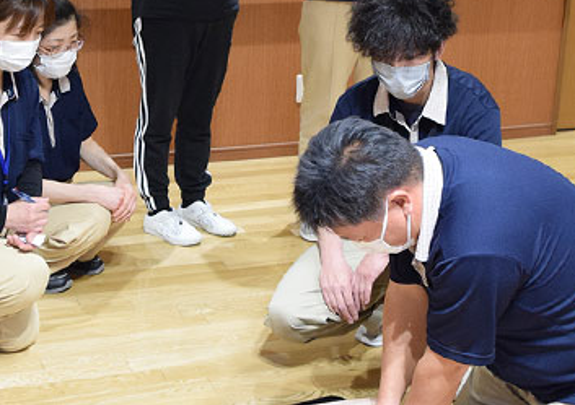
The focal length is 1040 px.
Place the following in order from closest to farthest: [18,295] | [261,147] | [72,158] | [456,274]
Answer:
[456,274] < [18,295] < [72,158] < [261,147]

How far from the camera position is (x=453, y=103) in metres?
2.52

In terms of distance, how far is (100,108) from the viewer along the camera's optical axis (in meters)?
4.10

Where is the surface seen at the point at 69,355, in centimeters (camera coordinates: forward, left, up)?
(275, 58, -40)

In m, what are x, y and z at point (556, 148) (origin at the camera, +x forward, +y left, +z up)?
(4.71, -1.20, 0.24)

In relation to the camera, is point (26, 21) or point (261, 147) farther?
point (261, 147)

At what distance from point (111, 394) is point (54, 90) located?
2.93ft

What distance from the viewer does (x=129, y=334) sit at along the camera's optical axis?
113 inches

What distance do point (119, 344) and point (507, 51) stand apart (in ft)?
8.59

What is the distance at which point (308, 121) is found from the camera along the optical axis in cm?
359

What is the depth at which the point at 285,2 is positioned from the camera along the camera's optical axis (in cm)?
426

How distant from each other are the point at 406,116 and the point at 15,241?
103 cm

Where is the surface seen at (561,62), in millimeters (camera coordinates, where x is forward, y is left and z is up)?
(4851, -1268, 652)

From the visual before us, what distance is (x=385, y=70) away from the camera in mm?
2433

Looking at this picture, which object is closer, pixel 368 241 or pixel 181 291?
pixel 368 241

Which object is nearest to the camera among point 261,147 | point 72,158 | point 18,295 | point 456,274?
point 456,274

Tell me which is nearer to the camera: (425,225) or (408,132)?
(425,225)

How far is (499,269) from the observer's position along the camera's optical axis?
1.75 meters

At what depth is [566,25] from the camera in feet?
15.7

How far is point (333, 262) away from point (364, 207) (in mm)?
759

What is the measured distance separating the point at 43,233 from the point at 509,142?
2693 mm

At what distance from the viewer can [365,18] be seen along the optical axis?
2388mm

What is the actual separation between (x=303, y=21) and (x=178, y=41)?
499mm
